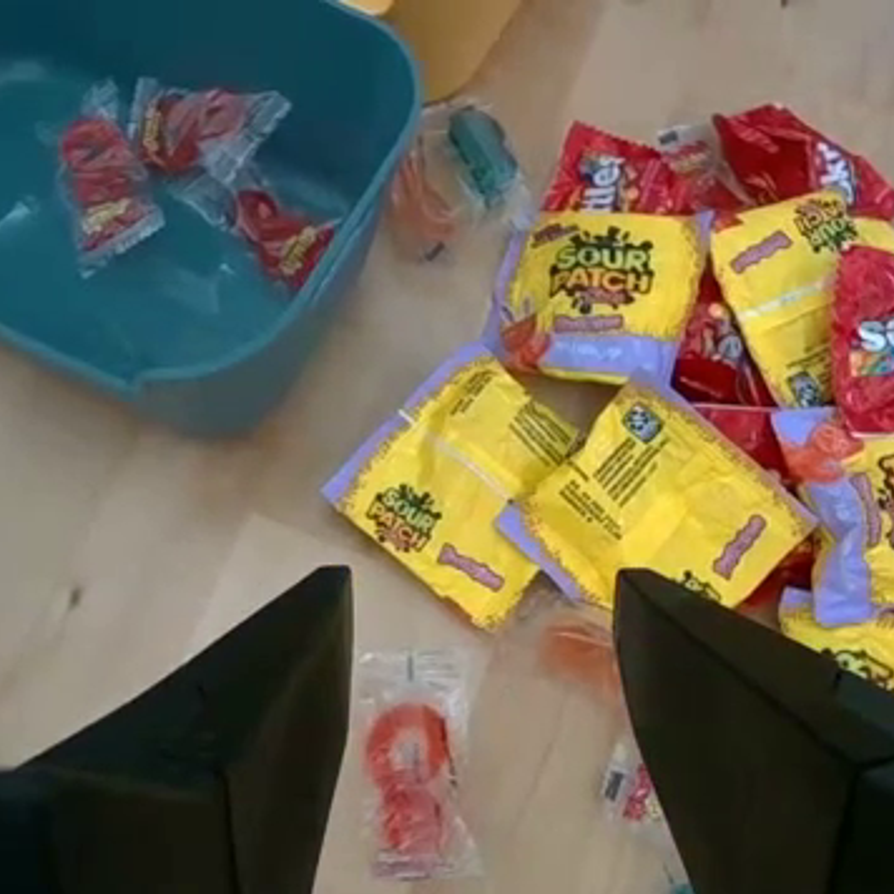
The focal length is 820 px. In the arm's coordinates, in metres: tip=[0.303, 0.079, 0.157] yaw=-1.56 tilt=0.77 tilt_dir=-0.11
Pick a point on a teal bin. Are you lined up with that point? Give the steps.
Teal bin: at (159, 174)
Where the gripper would land if it went straight down: (404, 727)
Offset right in the picture ≈ -0.098 m
Offset up in the picture ≈ 0.201 m
Picture right, in the arm's axes = (cos(yaw), sin(yaw)) = (cos(-1.56), sin(-1.56)) = (0.011, -1.000)
Picture up, in the arm's axes = (-sin(yaw), cos(yaw)) = (1.000, 0.011)
Move = offset right · picture right + offset up · picture up = -0.098 · (0.011, -1.000) + 0.201 · (1.000, 0.011) = (0.200, 0.100) m
Target = tip + move = (0.303, 0.079) + (0.200, 0.100) = (0.503, 0.179) m
Distance to move = √(0.200² + 0.100²) = 0.224 m
Lined up (within 0.02 m)? 0.224 ≥ 0.02, so no
